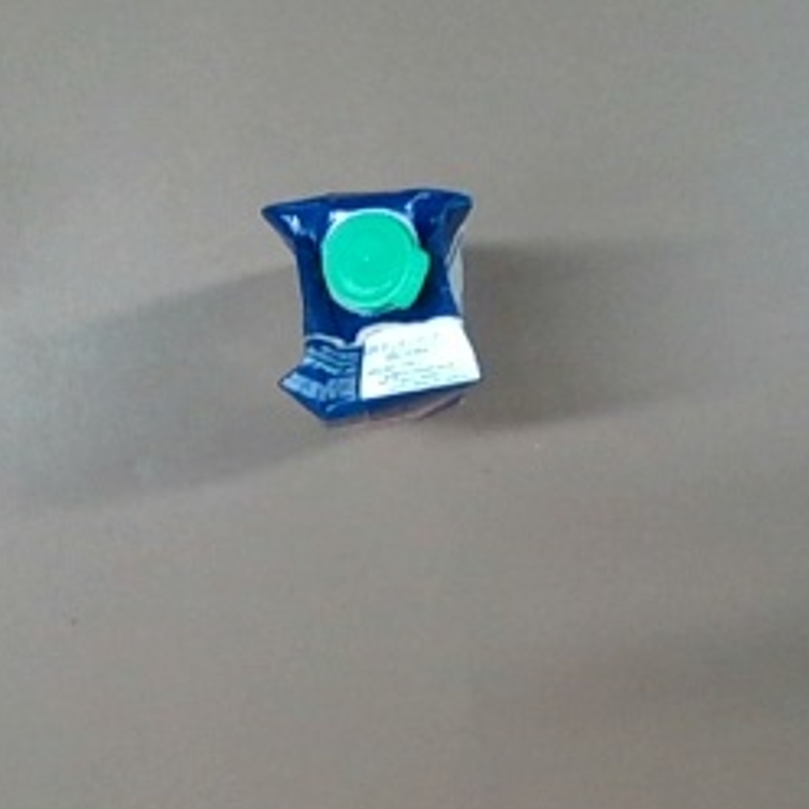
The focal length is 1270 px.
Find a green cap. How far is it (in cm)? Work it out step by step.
Pixel: (380, 265)
Opposite edges: (366, 209), (383, 312)
Size in pixels = sqrt((383 - 366)^2 + (312 - 209)^2) = 104 px
True size ≈ 3.3 cm
Distance from the camera = focal length * true size / size in pixels = 1270 * 3.3 / 104 = 40.3 cm
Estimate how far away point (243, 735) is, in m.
0.632
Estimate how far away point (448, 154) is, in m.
0.587
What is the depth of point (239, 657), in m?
0.626
